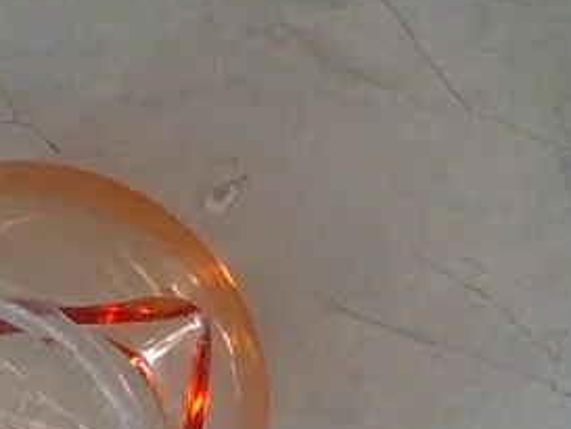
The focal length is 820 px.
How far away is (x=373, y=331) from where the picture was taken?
0.614 ft

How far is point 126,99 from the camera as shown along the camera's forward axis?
179 millimetres

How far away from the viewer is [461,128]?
7.22 inches

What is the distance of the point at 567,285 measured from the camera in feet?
0.617

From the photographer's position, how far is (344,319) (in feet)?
0.612

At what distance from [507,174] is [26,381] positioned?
11.6 centimetres

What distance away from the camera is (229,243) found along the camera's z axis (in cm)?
18.3

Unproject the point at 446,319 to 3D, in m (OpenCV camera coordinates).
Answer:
(0.035, 0.023, 0.188)

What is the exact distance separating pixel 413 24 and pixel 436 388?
0.079 meters

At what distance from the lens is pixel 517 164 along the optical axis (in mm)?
185

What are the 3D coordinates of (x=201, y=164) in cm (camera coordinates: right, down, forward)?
(-1.8, -1.1, 18.1)

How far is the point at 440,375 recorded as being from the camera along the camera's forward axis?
18.9cm

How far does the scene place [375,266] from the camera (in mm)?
186

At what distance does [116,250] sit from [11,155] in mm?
31

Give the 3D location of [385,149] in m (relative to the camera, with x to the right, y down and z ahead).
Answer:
(0.021, -0.013, 0.183)

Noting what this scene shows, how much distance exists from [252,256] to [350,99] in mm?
39

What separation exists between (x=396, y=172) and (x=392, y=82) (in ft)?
0.062
